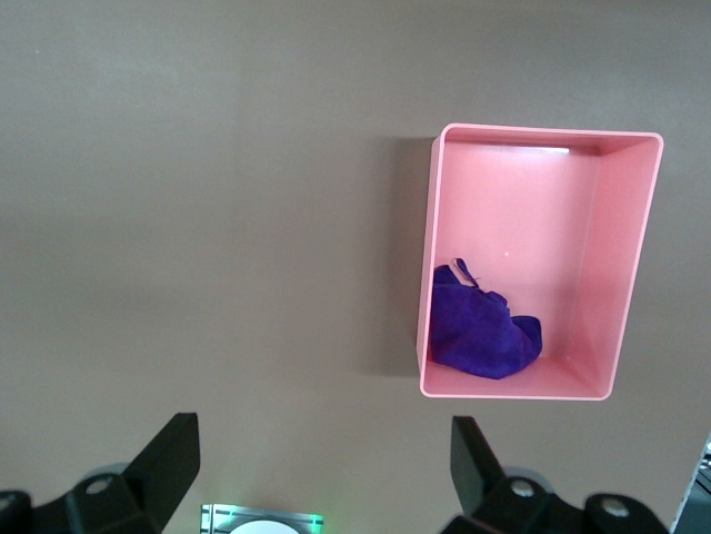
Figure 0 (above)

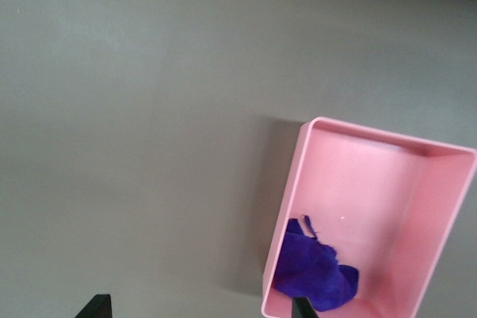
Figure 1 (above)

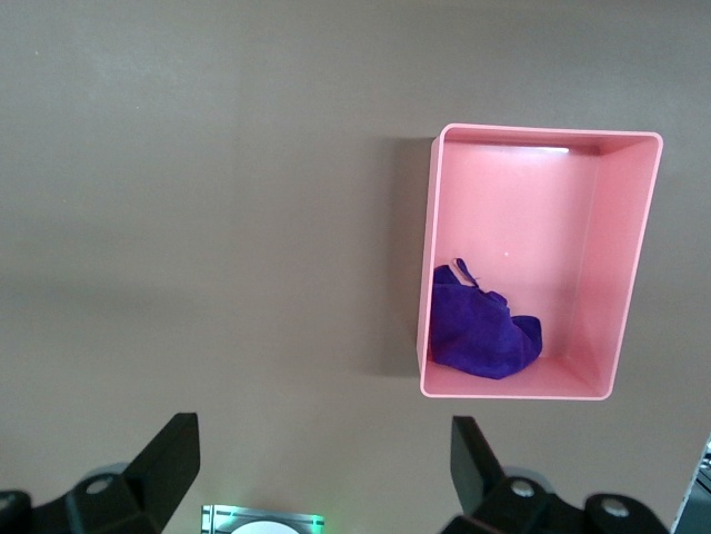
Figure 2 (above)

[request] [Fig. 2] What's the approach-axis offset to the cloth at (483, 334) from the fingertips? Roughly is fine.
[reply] 39 cm
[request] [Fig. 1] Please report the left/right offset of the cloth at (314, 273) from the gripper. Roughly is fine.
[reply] right: 17 cm
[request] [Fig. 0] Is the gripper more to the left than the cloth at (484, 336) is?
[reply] yes
